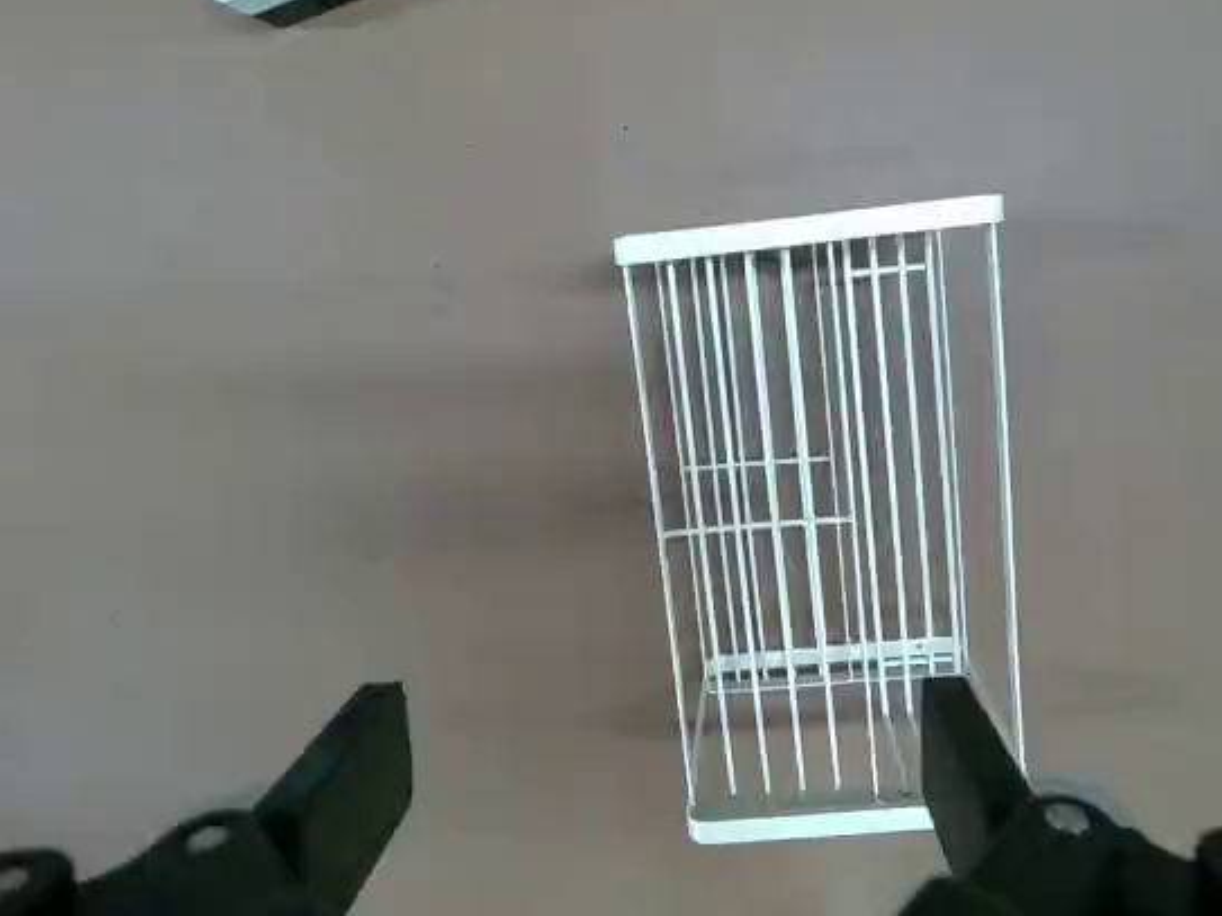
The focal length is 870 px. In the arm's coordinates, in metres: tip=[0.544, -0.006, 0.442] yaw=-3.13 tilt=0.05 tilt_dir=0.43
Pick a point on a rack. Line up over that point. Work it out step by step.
Rack: pixel (820, 514)
Spot straight below the gripper: (742, 373)
Error right in the image: about 0.053 m
Error up in the image: about -0.098 m
Image right, in the arm's axes = (cos(yaw), sin(yaw)) = (cos(-3.13), sin(-3.13)) = (-1.000, -0.012)
Image up, in the arm's axes = (-sin(yaw), cos(yaw)) = (0.012, -1.000)
Move = error right * image right + error up * image up = 0.053 * (-1.000, -0.012) + (-0.098) * (0.012, -1.000) = (-0.054, 0.097) m
Goal = tip + move = (0.544, -0.006) + (-0.054, 0.097) = (0.490, 0.091) m
Length of the move = sqrt((-0.054)^2 + 0.097^2) = 0.111 m
Lined up to begin with (within 0.02 m)? 0.111 >= 0.02, so no
